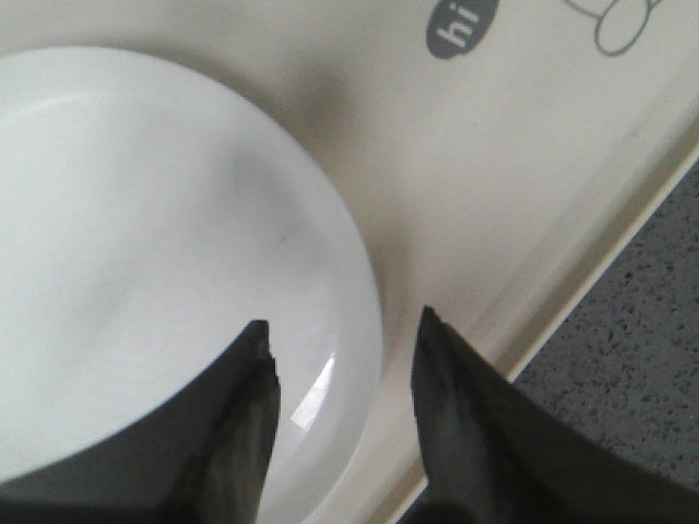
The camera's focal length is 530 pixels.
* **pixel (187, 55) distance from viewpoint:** 18.6 cm
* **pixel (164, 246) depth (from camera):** 19.1 cm
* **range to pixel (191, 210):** 18.8 cm
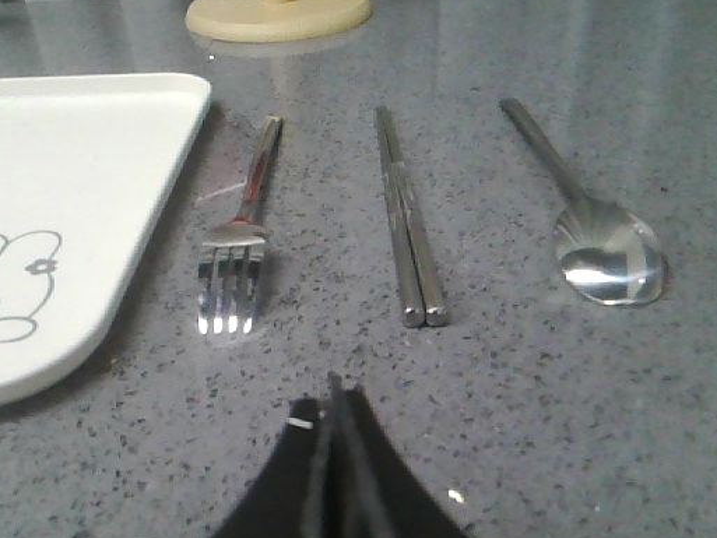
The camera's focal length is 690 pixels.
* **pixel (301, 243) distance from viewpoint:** 27.0 cm
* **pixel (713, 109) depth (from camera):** 36.5 cm
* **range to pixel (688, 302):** 23.3 cm
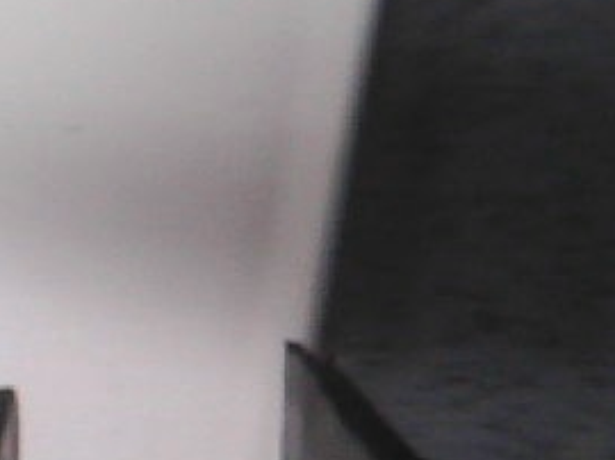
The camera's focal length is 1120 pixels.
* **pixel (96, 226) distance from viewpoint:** 20.9 cm
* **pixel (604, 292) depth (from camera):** 22.4 cm
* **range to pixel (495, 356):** 22.4 cm
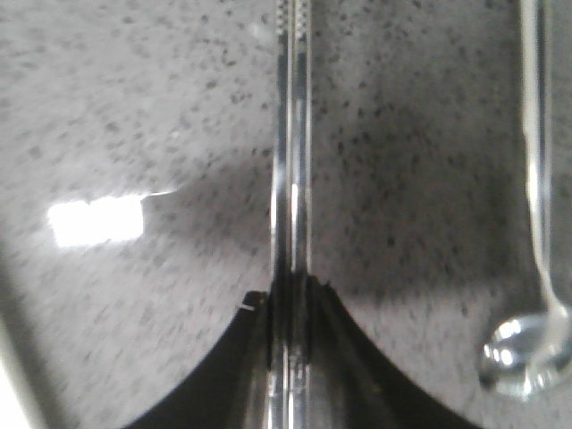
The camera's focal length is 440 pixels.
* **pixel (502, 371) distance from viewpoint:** 15.2 cm
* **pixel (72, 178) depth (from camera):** 13.3 cm
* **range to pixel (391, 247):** 13.9 cm
